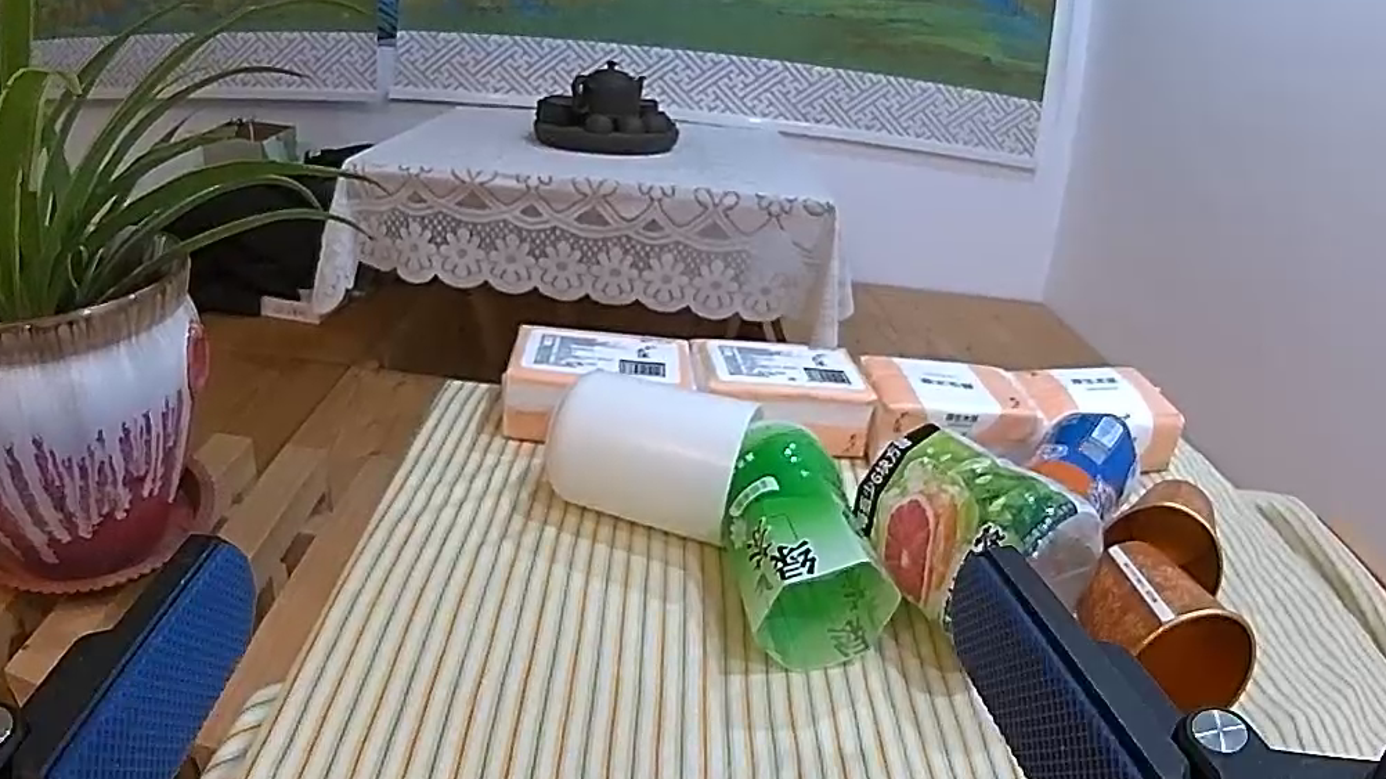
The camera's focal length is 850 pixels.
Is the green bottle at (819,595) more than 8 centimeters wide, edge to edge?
No.
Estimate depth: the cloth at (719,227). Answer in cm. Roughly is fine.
118 centimeters or so.
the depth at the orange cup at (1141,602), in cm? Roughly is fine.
Around 29 centimeters.
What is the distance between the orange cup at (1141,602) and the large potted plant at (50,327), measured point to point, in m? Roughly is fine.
That's roughly 0.47 meters.
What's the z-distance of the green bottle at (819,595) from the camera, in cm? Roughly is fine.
32 centimeters.
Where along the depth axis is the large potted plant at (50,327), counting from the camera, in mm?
The camera is 296 millimeters from the large potted plant at (50,327).
